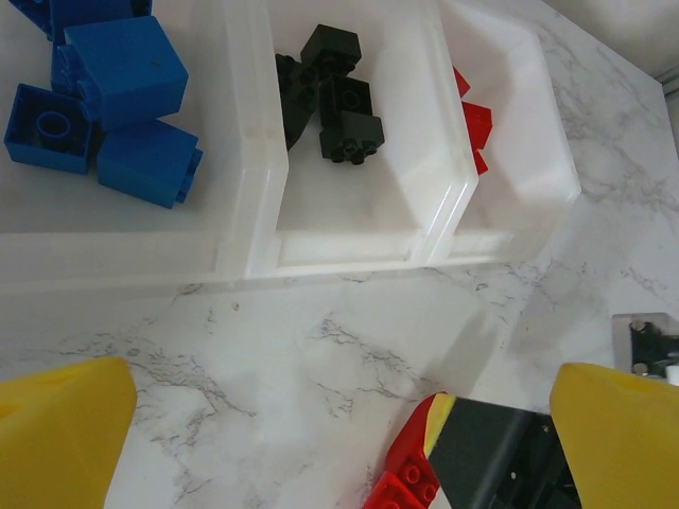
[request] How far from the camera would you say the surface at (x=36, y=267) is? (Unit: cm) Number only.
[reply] 16
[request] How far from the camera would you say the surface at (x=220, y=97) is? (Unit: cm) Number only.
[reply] 20
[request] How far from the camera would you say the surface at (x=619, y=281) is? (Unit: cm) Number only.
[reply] 44
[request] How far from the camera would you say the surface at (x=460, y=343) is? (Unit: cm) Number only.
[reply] 31
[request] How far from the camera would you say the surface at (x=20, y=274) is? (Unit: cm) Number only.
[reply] 16
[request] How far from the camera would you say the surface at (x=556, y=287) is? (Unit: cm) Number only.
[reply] 39
